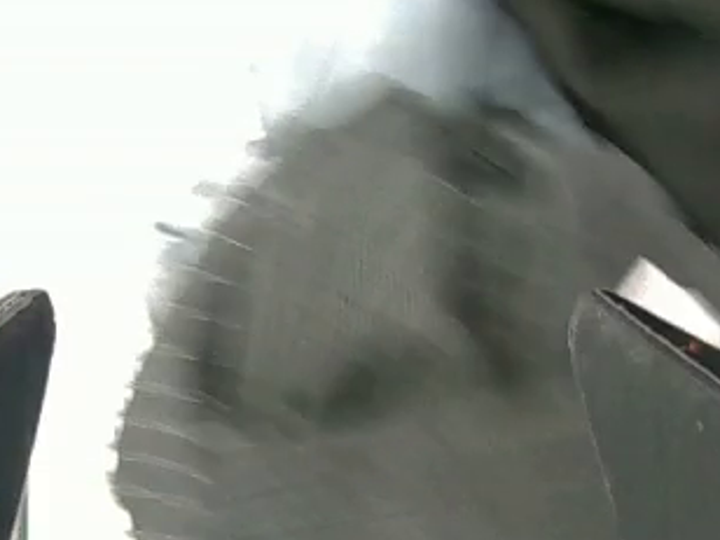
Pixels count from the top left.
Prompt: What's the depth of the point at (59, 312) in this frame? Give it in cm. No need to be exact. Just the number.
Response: 43

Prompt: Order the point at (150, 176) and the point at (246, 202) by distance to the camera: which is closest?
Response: point at (246, 202)

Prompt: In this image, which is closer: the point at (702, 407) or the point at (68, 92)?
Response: point at (702, 407)

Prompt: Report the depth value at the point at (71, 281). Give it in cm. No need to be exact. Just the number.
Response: 43

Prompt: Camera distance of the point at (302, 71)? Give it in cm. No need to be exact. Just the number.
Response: 32

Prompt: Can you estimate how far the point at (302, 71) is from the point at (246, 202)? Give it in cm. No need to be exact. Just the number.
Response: 6

